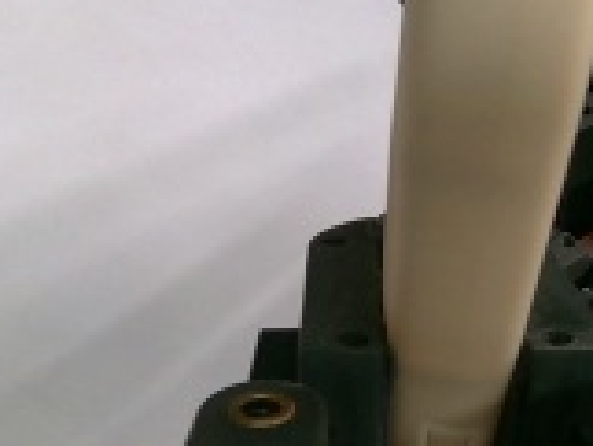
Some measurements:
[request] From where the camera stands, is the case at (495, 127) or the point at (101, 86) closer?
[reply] the case at (495, 127)
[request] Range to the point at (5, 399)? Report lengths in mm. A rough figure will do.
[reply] about 234 millimetres
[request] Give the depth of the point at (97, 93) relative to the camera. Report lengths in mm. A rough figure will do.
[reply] about 336 millimetres
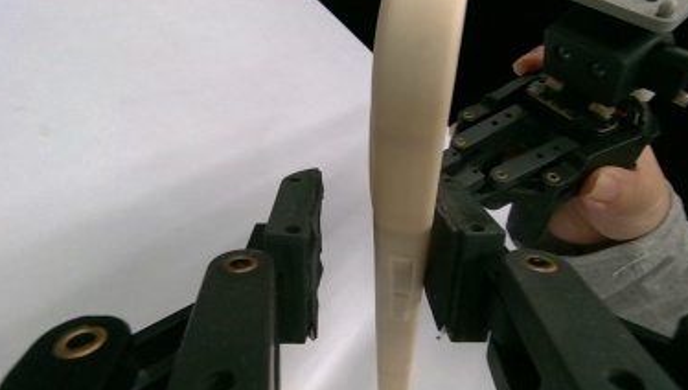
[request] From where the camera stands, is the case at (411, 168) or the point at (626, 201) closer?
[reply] the case at (411, 168)
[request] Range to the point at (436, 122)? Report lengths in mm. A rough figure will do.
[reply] about 68 millimetres
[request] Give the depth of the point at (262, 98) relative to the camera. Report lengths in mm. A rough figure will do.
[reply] about 358 millimetres
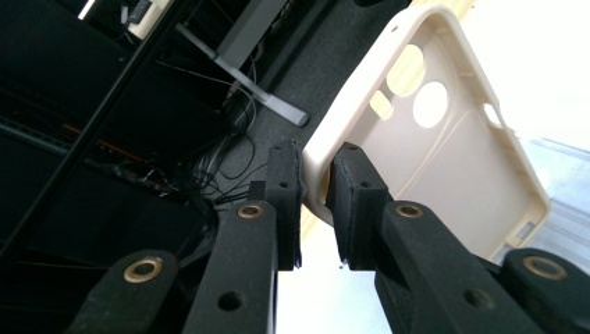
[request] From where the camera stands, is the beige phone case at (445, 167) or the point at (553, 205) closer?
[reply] the beige phone case at (445, 167)
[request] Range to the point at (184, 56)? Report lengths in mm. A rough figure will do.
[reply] about 1439 millimetres
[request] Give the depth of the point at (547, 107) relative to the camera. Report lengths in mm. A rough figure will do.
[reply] about 211 millimetres
